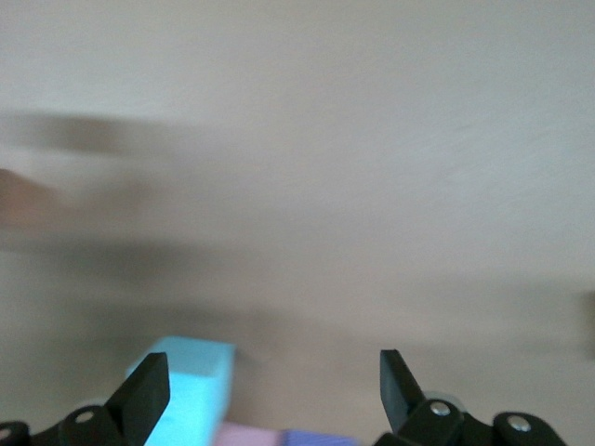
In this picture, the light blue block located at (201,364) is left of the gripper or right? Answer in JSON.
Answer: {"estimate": "left"}
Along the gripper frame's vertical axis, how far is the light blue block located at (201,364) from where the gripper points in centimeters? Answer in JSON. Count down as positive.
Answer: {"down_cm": 6.0}
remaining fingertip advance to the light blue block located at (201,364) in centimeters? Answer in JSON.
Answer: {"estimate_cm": 10.4}
